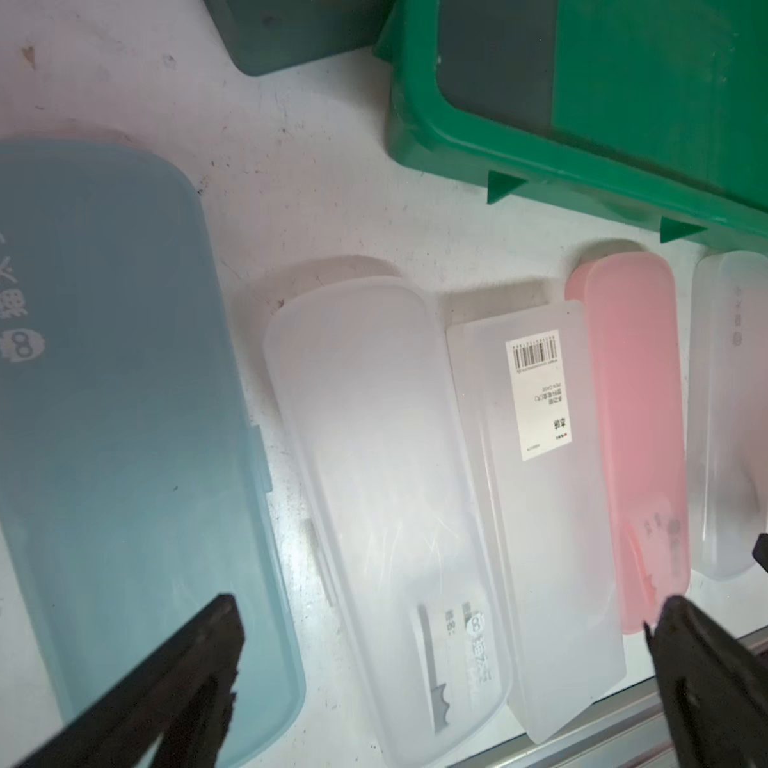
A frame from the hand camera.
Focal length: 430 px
To land the fingertips on the pink pencil case at pixel (x=625, y=286), translate the gripper 10.3 centimeters to the right, 2.1 centimeters up and 17.8 centimeters forward.
The horizontal and vertical correction to target the green storage box at pixel (x=706, y=121) is 17.5 centimeters to the right and 10.1 centimeters up.
The fingertips would draw even with the green storage box at pixel (x=706, y=121) after a forward move of 26.6 centimeters.
